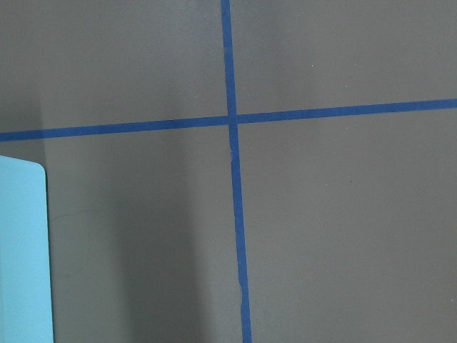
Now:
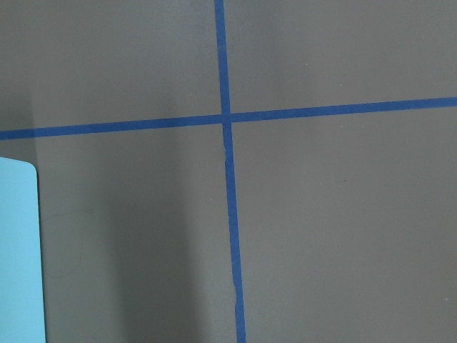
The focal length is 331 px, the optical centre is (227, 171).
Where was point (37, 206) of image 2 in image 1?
[46, 206]
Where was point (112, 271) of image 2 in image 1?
[119, 270]
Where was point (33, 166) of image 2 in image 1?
[42, 166]
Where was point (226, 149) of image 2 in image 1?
[231, 150]
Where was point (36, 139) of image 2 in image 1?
[45, 140]
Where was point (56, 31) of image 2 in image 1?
[64, 33]
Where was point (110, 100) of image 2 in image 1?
[117, 101]
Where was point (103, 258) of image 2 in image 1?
[111, 257]
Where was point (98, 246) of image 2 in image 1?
[106, 246]
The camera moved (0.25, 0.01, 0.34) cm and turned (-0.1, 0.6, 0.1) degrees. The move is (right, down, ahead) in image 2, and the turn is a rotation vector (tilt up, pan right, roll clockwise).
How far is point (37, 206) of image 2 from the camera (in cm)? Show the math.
Match in image 1: (46, 206)
Lens distortion: small
With the camera's turn undone = (46, 206) rotated by (0.1, -0.6, -0.1) degrees = (42, 206)
Parallax in x = 42 - 37 = 5 px, too small to triangulate
Depth ~ 36.1 cm
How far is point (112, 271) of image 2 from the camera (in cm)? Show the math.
Match in image 1: (119, 270)
Lens distortion: small
With the camera's turn undone = (119, 270) rotated by (0.1, -0.6, -0.1) degrees = (115, 270)
Parallax in x = 115 - 112 = 3 px, too small to triangulate
Depth ~ 36.3 cm
